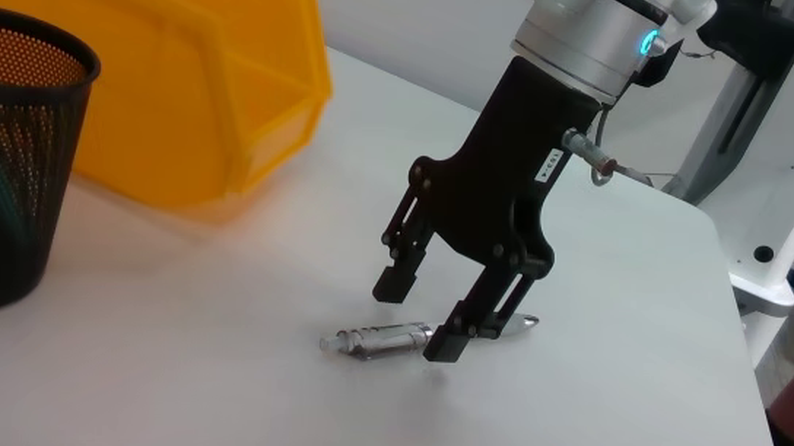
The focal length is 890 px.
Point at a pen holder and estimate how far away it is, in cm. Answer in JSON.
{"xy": [9, 166], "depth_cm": 35.3}
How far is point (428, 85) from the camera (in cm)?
92.0
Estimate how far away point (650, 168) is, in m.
3.188
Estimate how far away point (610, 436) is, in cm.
46.0
